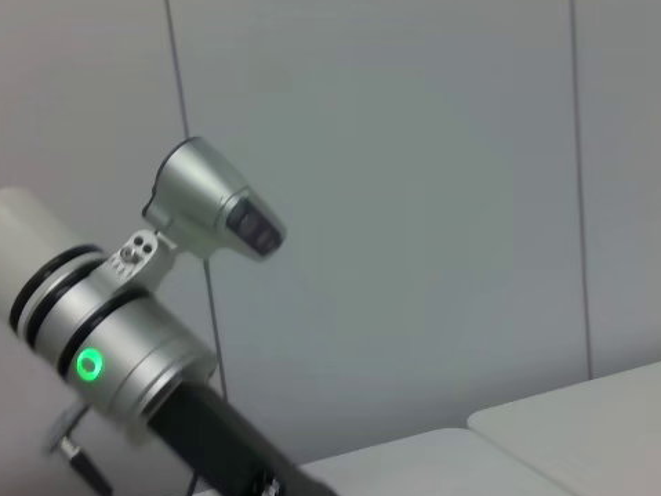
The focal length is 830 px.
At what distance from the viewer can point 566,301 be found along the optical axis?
2.910 ft

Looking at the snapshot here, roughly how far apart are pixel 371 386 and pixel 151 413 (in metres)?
0.429

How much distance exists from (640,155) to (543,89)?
138 millimetres

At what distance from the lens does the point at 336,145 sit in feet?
2.564

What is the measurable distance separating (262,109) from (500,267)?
0.964 ft

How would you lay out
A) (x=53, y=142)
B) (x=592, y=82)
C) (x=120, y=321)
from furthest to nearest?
(x=592, y=82) → (x=53, y=142) → (x=120, y=321)

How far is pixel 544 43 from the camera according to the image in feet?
2.688

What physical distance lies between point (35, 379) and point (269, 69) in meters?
0.343

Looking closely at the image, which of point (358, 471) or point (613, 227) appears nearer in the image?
point (358, 471)

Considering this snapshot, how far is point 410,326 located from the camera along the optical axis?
840 mm

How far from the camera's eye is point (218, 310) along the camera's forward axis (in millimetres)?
782

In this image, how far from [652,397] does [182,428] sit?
548 mm

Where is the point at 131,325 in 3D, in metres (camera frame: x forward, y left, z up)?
(0.449, 0.106, -0.041)

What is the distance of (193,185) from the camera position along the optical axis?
1.639 feet

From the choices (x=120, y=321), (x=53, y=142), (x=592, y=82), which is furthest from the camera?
(x=592, y=82)

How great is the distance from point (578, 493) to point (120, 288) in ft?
1.314

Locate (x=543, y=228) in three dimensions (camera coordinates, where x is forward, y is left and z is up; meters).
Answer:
(0.861, -0.220, 0.020)

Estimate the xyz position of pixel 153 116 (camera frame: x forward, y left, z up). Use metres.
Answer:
(0.731, 0.153, 0.114)

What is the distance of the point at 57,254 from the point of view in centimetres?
45.9

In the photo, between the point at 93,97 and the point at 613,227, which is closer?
the point at 93,97

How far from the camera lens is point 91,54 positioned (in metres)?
0.708

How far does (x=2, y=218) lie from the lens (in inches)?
18.26

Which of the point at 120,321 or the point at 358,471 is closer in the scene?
the point at 120,321
